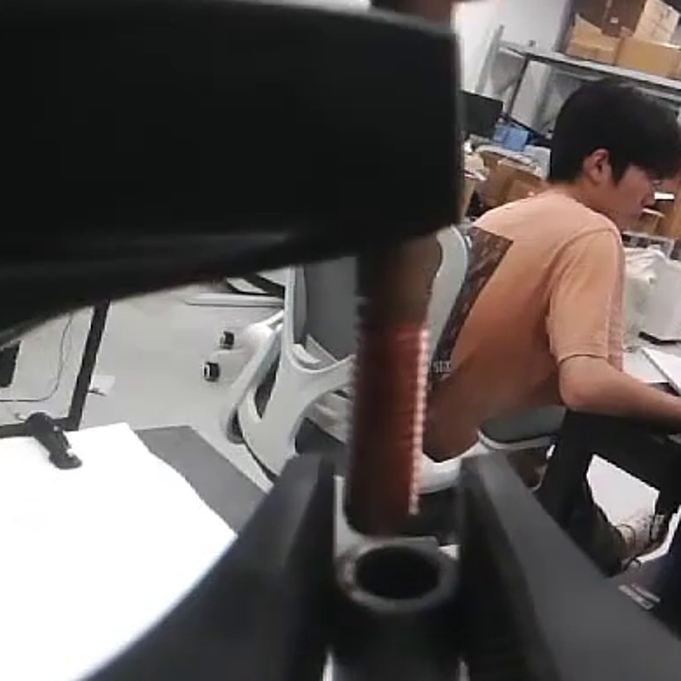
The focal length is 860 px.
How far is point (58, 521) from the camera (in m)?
0.640
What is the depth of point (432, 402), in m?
1.533
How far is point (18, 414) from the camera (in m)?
2.232
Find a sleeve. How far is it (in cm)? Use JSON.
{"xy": [587, 280], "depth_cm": 140.6}
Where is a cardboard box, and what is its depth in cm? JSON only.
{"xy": [660, 58], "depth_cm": 637.1}
